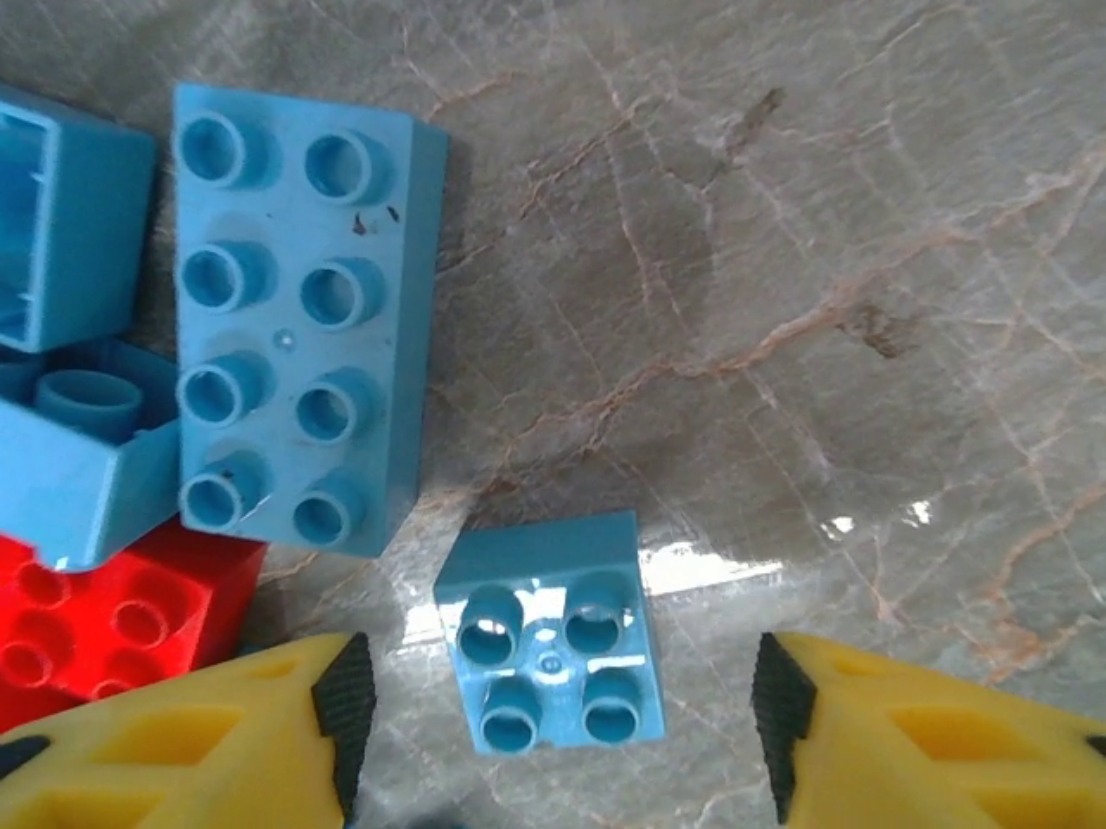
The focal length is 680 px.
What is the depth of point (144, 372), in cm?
11.2
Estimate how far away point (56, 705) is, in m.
0.118
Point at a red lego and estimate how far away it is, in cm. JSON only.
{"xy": [132, 622], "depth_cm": 10.7}
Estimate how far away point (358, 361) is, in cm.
9.3
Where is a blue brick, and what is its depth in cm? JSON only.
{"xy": [308, 199], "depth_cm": 8.8}
